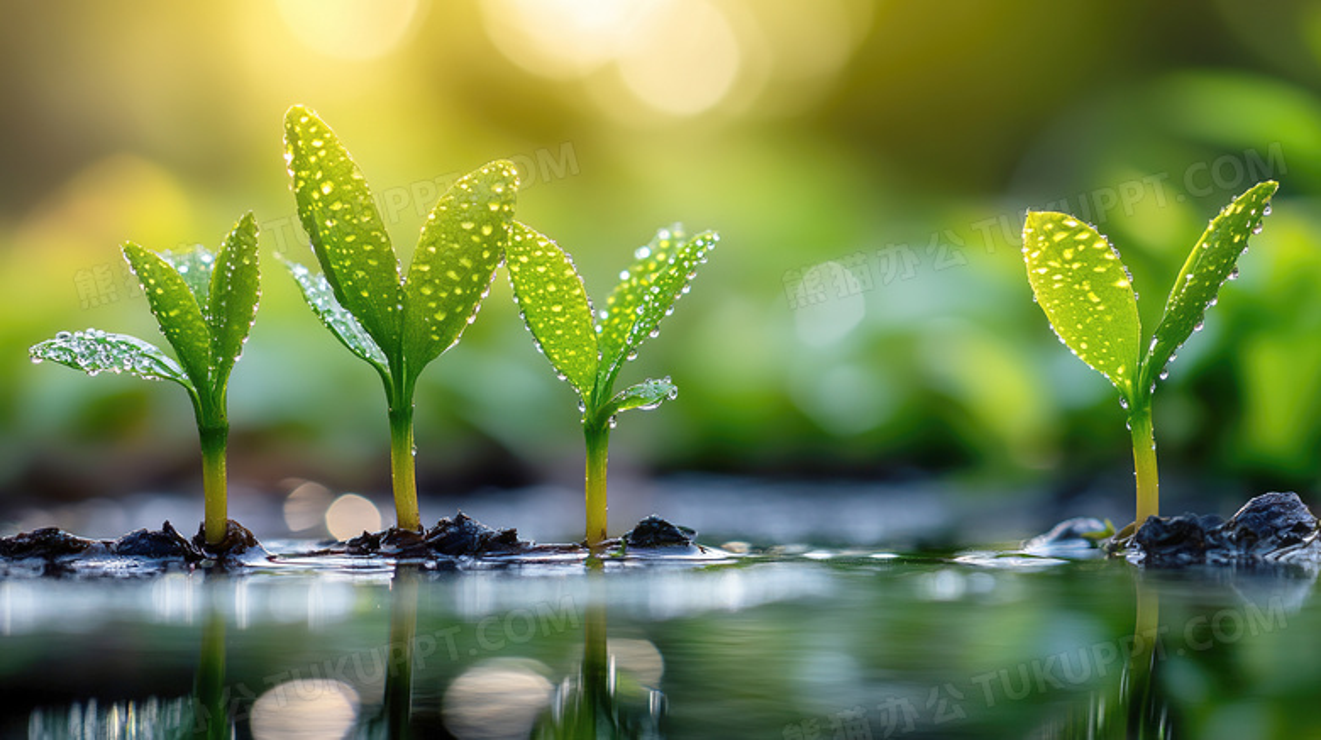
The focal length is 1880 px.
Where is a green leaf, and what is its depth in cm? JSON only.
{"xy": [344, 227], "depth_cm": 18.2}
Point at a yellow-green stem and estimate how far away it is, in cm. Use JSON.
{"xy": [403, 466], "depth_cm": 18.5}
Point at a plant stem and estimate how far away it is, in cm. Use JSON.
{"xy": [596, 481], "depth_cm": 19.0}
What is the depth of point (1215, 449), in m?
0.251
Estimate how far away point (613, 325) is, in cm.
19.4
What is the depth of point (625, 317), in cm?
19.4
